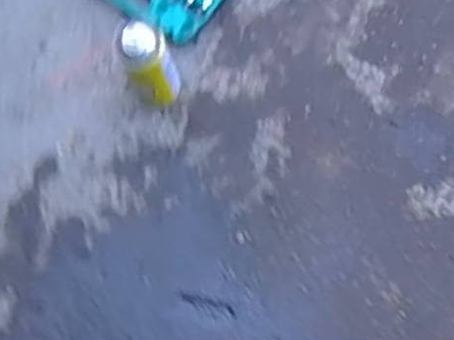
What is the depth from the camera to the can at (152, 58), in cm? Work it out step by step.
Opposite edges: (131, 20), (166, 106)
Real size parallel to the image plane ≈ 12.3 cm
Apparent size = √((166 − 131)² + (106 − 20)²) = 93 px
Focal length ≈ 720 px
Distance from the camera = focal length × real size ÷ apparent size = 720 × 12.3 ÷ 93 = 95.2 cm
